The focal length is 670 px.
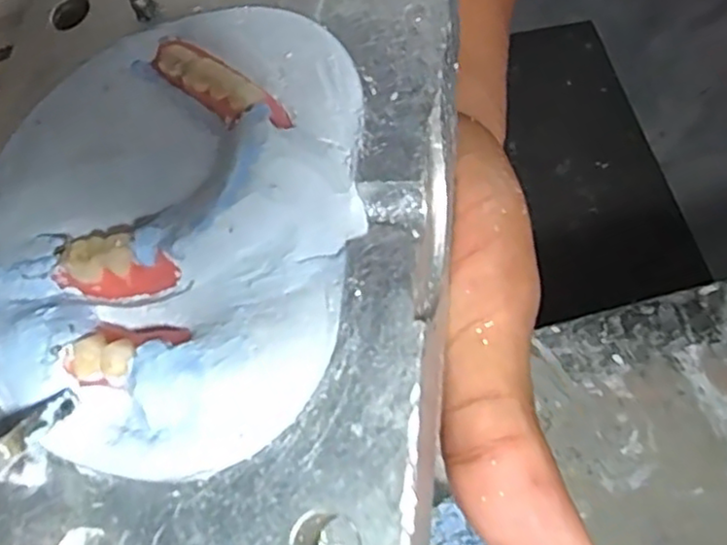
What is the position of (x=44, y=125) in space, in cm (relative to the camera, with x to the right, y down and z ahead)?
(-7.6, -3.5, 15.1)

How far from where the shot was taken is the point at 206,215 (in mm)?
121

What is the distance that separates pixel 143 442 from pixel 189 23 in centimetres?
9.5

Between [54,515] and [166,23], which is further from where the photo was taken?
[166,23]

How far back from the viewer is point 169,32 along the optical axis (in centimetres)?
15.4

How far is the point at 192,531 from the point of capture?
0.12m

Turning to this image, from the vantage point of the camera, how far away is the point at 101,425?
4.96 inches

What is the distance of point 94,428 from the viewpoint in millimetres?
126

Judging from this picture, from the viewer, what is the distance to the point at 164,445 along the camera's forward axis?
0.397ft

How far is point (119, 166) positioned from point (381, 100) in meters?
0.06

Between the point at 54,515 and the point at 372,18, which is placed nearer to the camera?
the point at 54,515

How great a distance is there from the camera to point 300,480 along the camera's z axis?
4.47 inches

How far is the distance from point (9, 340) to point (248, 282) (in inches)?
1.94

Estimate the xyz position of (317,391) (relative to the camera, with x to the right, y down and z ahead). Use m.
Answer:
(-0.009, 0.020, 0.118)

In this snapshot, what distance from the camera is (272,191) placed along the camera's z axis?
123 millimetres

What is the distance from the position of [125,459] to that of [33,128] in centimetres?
8.1

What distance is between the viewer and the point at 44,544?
0.12 metres

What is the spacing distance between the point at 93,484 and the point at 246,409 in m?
0.03

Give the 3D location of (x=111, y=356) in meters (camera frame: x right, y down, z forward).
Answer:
(-0.048, 0.015, 0.124)

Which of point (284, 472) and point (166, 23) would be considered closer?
point (284, 472)

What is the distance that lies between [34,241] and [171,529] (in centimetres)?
6.8
